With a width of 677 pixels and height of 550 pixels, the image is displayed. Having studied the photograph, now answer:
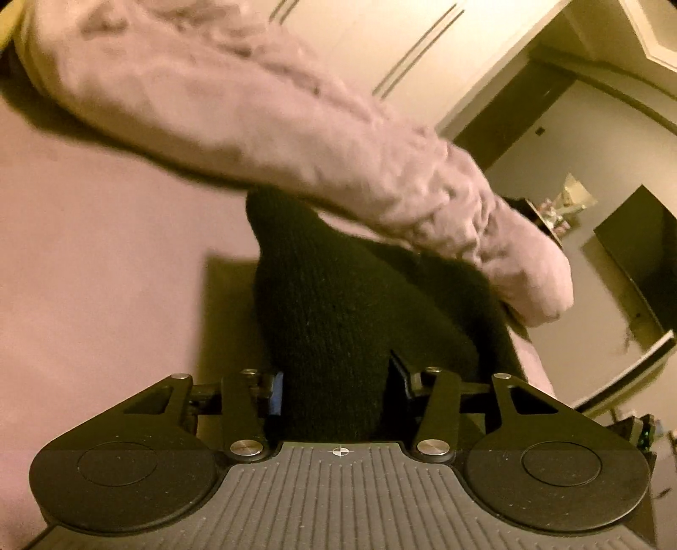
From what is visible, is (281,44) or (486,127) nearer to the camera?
(281,44)

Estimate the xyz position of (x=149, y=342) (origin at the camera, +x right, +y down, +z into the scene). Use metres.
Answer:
(-0.131, 0.043, 0.188)

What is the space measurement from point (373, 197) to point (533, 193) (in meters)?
2.522

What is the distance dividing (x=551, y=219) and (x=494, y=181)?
1161 millimetres

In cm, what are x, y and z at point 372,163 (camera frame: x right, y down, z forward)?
(4.6, -16.4, 42.6)

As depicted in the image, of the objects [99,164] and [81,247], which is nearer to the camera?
[81,247]

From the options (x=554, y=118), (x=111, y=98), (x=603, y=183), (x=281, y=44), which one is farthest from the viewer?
(x=554, y=118)

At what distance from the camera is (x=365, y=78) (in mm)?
1653

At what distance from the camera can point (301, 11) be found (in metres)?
1.325

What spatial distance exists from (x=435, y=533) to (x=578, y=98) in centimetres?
348.2

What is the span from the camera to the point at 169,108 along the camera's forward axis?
26.9cm

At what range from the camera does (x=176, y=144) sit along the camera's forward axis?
0.961 feet

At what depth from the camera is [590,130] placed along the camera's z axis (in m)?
1.850

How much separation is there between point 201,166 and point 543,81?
150.33 inches

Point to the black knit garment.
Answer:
[339,305]

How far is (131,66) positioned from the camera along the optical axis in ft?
0.770

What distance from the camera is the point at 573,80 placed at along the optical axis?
2.076 metres

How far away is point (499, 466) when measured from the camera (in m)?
0.050
